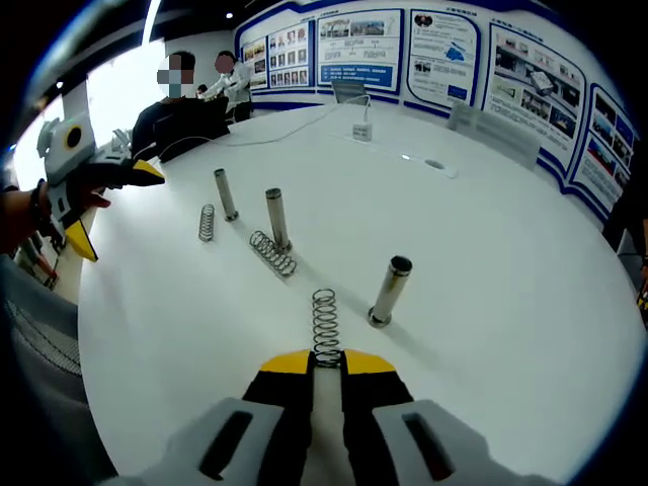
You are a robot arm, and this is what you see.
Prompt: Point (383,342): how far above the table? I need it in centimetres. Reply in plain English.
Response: Relative to the table, the height of point (383,342) is 0.0 cm.

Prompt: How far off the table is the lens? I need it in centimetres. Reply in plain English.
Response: The camera is 13.3 cm above the table.

